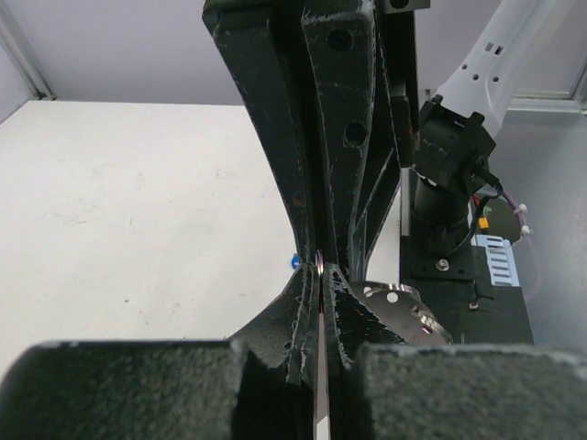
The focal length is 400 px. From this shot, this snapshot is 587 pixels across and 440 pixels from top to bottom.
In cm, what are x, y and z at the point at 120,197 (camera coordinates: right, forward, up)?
(-23.6, 56.7, 3.1)

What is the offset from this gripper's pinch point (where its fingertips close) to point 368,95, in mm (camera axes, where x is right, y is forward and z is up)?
(15, -14, 62)

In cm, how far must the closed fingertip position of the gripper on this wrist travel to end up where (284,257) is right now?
31.8

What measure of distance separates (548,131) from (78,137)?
74.9 centimetres

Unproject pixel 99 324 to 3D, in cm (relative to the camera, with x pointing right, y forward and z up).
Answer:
(-20.2, 43.1, -11.0)

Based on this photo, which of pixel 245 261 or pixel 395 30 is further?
pixel 245 261

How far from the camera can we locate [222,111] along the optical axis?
694mm

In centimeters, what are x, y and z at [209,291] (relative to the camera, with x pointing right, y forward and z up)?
(-9.1, 44.6, -7.8)

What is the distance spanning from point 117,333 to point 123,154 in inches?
12.47

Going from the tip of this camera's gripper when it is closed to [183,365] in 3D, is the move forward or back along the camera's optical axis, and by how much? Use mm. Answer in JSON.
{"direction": "back", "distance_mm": 115}

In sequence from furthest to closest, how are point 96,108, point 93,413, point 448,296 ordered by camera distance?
1. point 96,108
2. point 448,296
3. point 93,413

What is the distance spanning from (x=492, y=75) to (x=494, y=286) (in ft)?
0.702

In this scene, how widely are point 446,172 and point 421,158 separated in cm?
3.1

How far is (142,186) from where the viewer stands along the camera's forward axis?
22.79 inches

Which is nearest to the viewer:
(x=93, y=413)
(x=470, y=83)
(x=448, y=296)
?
(x=93, y=413)

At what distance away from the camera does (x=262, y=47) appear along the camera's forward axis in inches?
5.29

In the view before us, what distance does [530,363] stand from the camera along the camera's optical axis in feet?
0.103

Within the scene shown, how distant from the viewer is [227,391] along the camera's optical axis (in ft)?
0.108

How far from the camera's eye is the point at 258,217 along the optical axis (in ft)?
1.685

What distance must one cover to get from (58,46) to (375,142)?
80.4cm

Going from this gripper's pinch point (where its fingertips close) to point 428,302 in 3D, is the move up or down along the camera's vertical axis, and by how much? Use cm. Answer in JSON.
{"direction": "down", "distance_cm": 6.5}

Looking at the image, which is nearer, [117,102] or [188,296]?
[188,296]

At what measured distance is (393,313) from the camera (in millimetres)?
151

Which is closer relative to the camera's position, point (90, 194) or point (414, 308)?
point (414, 308)

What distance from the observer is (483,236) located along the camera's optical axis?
45.4cm

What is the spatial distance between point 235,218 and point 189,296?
119 millimetres

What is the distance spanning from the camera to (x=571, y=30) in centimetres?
55.2
